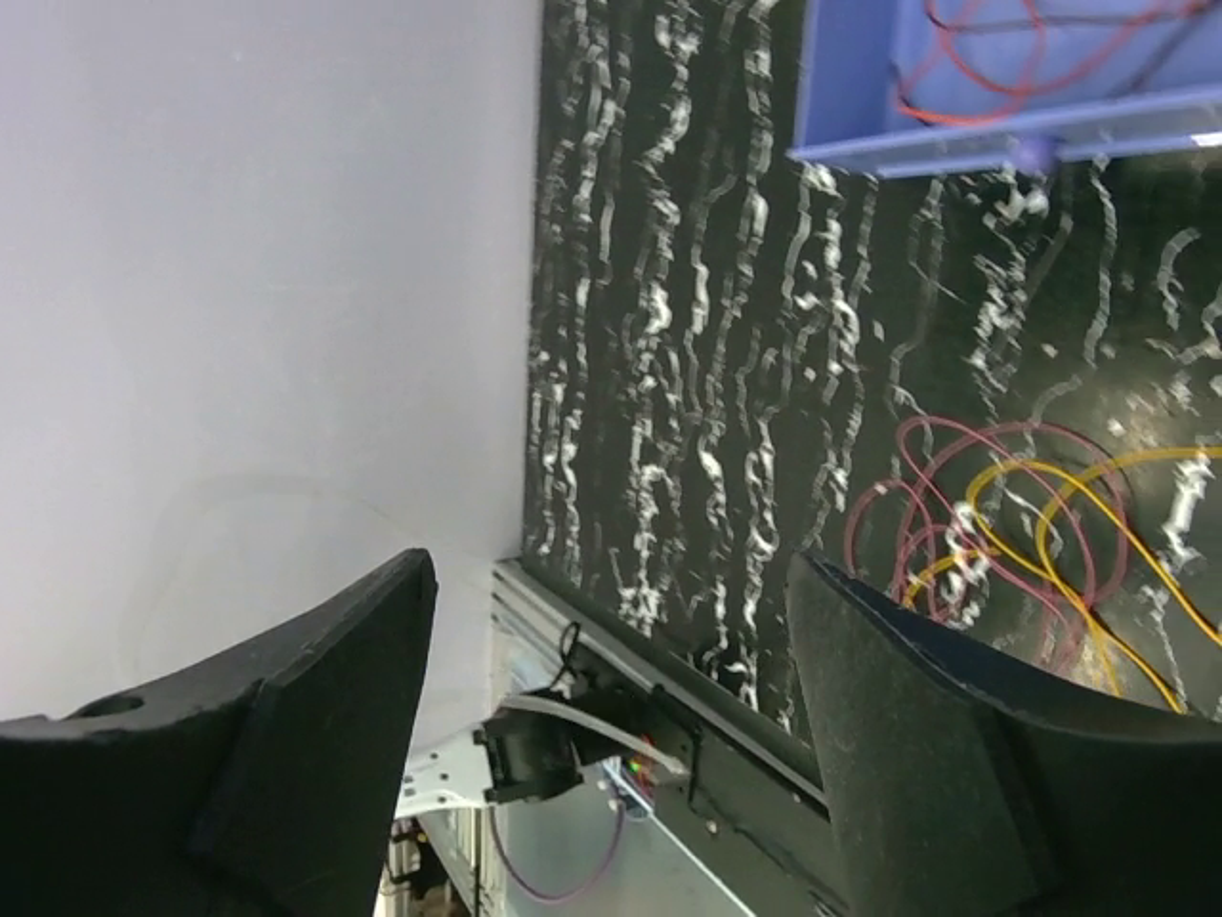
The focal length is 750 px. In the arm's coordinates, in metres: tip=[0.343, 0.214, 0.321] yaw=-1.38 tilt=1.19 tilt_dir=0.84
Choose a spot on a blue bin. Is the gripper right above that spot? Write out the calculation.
Blue bin: at (863, 42)
Spot straight below the gripper: (1210, 492)
Error right in the picture ≈ -0.147 m
Error up in the picture ≈ 0.239 m
Picture right, in the arm's axes = (cos(yaw), sin(yaw)) = (cos(-1.38), sin(-1.38)) = (0.190, -0.982)
Picture up, in the arm's axes = (-sin(yaw), cos(yaw)) = (0.982, 0.190)
Move = error right · picture right + error up · picture up = -0.147 · (0.190, -0.982) + 0.239 · (0.982, 0.190) = (0.207, 0.190) m
Goal = tip + move = (0.343, 0.214) + (0.207, 0.190) = (0.550, 0.404) m
Length of the move = √(0.207² + 0.190²) = 0.281 m
Lined up (within 0.02 m)? 0.281 ≥ 0.02, so no
